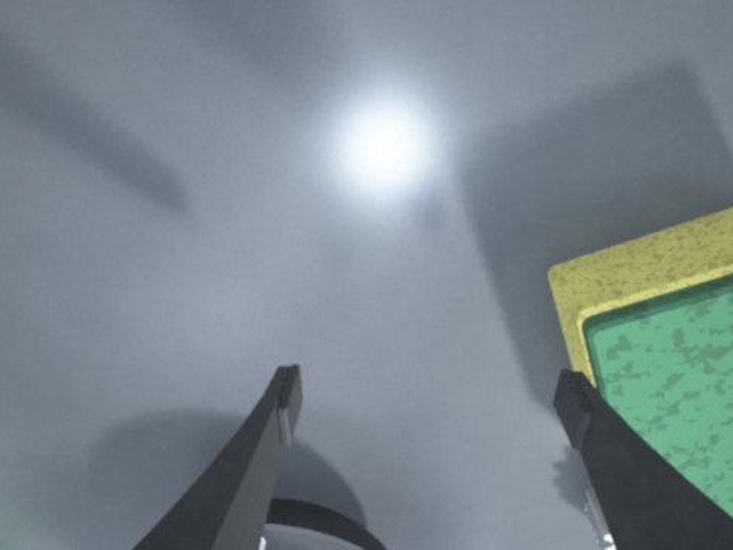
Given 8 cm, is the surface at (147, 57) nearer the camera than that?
No.

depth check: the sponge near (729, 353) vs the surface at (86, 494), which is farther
The surface at (86, 494).

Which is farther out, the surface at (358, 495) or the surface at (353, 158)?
The surface at (358, 495).

